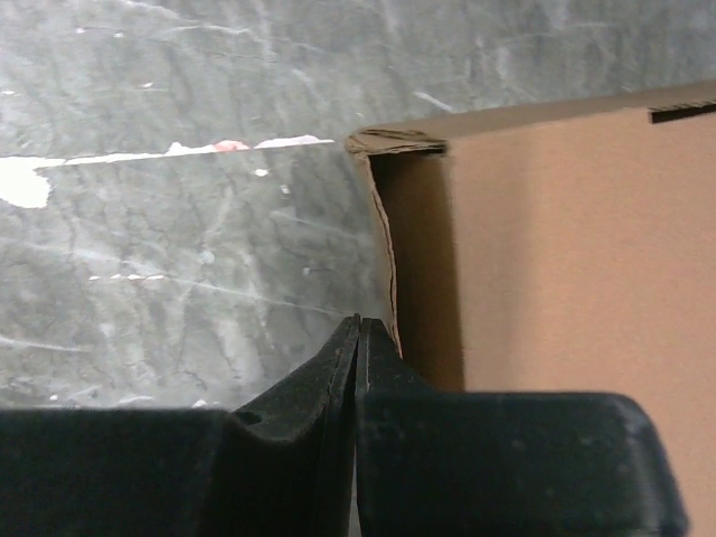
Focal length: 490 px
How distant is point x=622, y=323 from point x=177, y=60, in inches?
Approx. 6 in.
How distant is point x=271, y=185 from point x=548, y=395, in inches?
Approx. 5 in.
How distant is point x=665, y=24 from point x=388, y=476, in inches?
Approx. 9 in.
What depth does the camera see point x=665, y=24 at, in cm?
Approx. 19 cm.
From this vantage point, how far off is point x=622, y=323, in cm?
Approx. 15 cm.
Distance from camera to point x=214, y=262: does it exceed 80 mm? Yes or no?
Yes.
